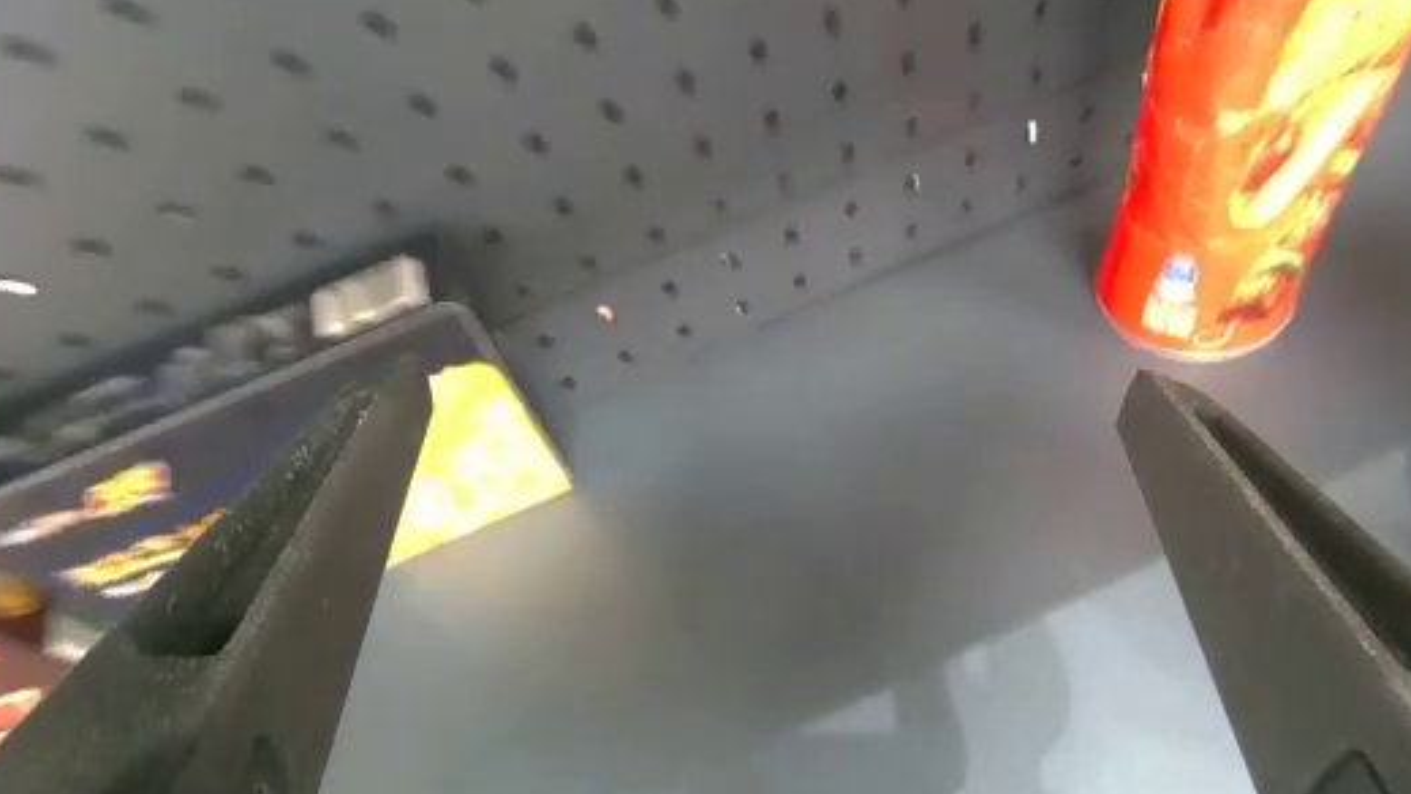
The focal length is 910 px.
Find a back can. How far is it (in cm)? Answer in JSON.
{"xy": [1260, 134], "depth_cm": 24.0}
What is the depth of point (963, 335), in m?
0.348
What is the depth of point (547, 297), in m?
0.318
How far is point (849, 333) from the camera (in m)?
0.360
